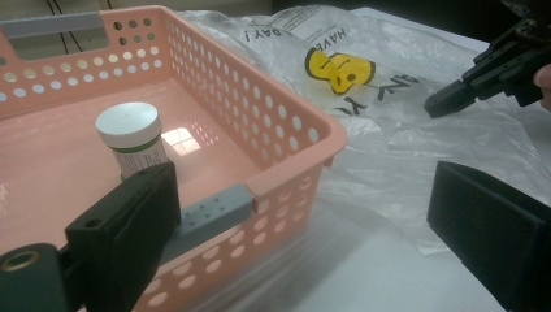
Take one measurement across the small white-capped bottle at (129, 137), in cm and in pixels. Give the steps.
Physical span ≈ 3.6 cm
Opposite edges: (110, 146), (161, 125)
Span in pixels = sqrt((161 - 110)^2 + (146 - 125)^2) = 55 px
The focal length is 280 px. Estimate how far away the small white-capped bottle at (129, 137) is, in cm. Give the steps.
Depth = focal length * physical span / span in pixels = 280 * 3.6 / 55 = 18.3 cm
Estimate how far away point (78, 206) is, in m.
0.206
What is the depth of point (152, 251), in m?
0.072
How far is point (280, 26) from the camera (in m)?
0.436
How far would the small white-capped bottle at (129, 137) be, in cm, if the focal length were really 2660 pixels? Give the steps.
Depth = focal length * physical span / span in pixels = 2660 * 3.6 / 55 = 174.1 cm
